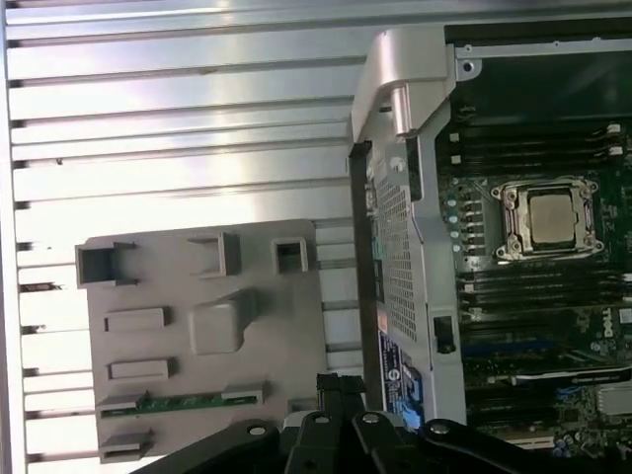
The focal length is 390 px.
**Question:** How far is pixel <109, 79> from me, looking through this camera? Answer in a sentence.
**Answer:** From the lens, pixel <109, 79> is about 37.7 cm away.

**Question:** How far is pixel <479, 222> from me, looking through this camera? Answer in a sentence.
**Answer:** From the lens, pixel <479, 222> is about 36.1 cm away.

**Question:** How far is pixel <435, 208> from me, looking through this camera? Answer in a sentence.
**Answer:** From the lens, pixel <435, 208> is about 22.3 cm away.

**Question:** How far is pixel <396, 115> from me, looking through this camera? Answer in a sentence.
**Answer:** From the lens, pixel <396, 115> is about 22.1 cm away.

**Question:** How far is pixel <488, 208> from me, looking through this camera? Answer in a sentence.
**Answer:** From the lens, pixel <488, 208> is about 36.2 cm away.

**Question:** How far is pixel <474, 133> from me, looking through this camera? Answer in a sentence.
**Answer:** From the lens, pixel <474, 133> is about 36.3 cm away.

